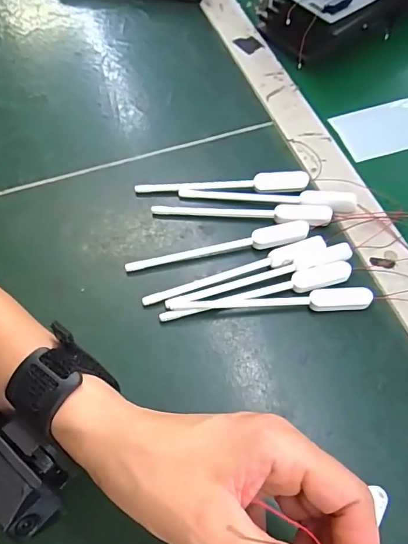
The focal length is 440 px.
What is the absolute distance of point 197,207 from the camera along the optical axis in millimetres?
381

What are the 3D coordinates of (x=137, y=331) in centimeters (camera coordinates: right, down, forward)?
(-4.8, 4.5, 31.8)

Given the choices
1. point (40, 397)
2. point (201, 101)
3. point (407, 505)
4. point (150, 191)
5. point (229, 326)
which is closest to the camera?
point (40, 397)

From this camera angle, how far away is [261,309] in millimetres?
326

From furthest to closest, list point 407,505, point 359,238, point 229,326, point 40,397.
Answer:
point 359,238
point 229,326
point 407,505
point 40,397

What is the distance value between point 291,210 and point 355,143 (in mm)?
154

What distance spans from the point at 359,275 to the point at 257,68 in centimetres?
26.3

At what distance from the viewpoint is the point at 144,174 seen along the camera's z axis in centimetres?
40.4

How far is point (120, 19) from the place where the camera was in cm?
54.6

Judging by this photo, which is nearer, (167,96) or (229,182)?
(229,182)

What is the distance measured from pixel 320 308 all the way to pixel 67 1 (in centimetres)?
48.6

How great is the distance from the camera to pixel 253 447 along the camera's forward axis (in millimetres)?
169

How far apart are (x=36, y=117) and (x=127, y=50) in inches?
5.01

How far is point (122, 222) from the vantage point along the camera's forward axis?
37.9 cm

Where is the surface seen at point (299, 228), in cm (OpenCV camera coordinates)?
(7.5, -3.1, 35.5)

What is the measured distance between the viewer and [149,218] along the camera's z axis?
0.38m

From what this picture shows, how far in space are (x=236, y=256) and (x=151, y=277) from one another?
68mm

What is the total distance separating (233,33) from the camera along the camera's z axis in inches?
20.67

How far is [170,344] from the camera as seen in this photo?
310 millimetres

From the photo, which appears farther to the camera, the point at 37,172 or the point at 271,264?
the point at 37,172

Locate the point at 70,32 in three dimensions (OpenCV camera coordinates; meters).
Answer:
(-0.145, -0.254, 0.532)

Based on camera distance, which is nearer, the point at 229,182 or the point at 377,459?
the point at 377,459

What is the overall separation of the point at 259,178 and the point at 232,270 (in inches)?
3.61
